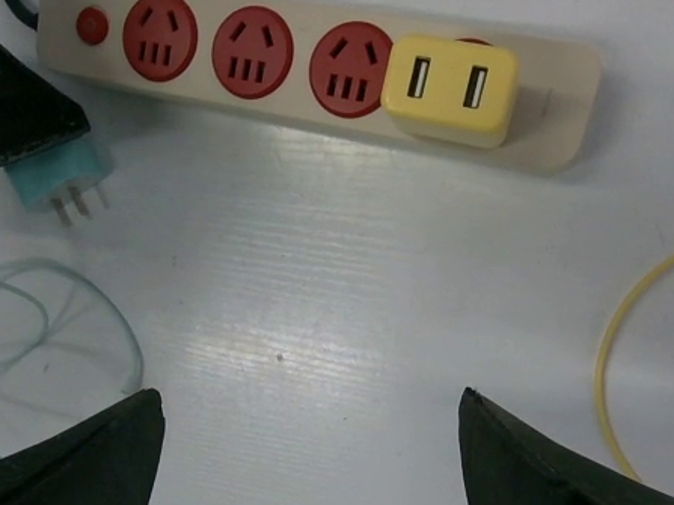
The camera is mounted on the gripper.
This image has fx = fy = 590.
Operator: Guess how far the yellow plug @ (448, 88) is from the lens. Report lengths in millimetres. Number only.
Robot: 183
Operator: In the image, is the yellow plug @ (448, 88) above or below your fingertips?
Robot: Above
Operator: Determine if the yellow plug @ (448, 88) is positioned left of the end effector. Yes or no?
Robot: No
